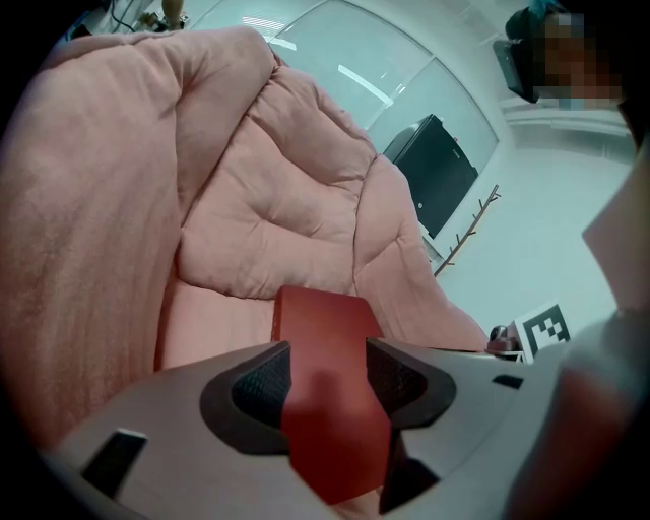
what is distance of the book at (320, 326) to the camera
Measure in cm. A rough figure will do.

About 21 centimeters.

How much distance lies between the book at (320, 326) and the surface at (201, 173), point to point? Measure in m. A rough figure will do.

About 0.26 meters.

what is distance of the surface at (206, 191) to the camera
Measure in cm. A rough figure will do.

About 17 centimeters.

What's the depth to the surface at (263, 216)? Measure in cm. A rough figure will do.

About 25 centimeters.

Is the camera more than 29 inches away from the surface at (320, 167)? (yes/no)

No.

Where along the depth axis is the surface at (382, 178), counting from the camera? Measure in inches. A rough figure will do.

About 16 inches.

